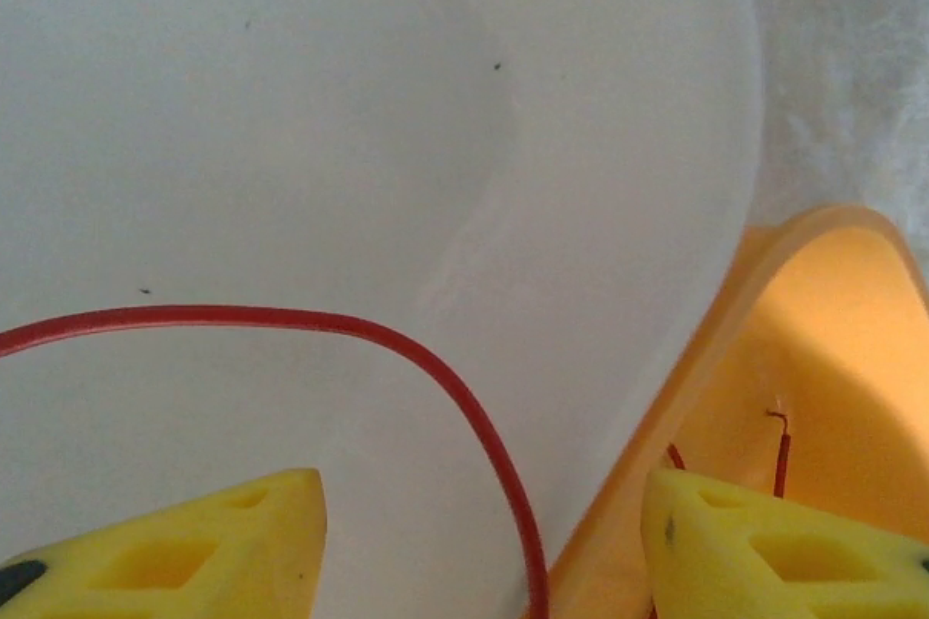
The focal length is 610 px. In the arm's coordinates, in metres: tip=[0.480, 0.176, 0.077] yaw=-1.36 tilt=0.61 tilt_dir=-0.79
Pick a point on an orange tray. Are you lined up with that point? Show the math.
Orange tray: at (849, 341)
Spot straight below the gripper: (356, 391)
Gap right in the picture: about 0.156 m
Gap up in the picture: about -0.002 m
Picture right, in the arm's axes = (cos(yaw), sin(yaw)) = (cos(-1.36), sin(-1.36)) = (0.209, -0.978)
Picture up, in the arm's axes = (-sin(yaw), cos(yaw)) = (0.978, 0.209)
Move = gap right * picture right + gap up * picture up = 0.156 * (0.209, -0.978) + (-0.002) * (0.978, 0.209) = (0.031, -0.153) m
Target = tip + move = (0.480, 0.176) + (0.031, -0.153) = (0.511, 0.023) m
Length of the move = sqrt(0.031^2 + (-0.153)^2) = 0.156 m
Lined up (within 0.02 m)? 0.156 >= 0.02, so no
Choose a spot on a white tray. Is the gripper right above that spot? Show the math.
White tray: at (373, 95)
Spot straight below the gripper: (356, 391)
Gap right in the picture: about 0.005 m
Gap up in the picture: about 0.068 m
Picture right, in the arm's axes = (cos(yaw), sin(yaw)) = (cos(-1.36), sin(-1.36)) = (0.209, -0.978)
Picture up, in the arm's axes = (-sin(yaw), cos(yaw)) = (0.978, 0.209)
Move = gap right * picture right + gap up * picture up = 0.005 * (0.209, -0.978) + 0.068 * (0.978, 0.209) = (0.068, 0.009) m
Target = tip + move = (0.480, 0.176) + (0.068, 0.009) = (0.548, 0.185) m
Length of the move = sqrt(0.068^2 + 0.009^2) = 0.069 m
Lined up (within 0.02 m)? 0.069 >= 0.02, so no
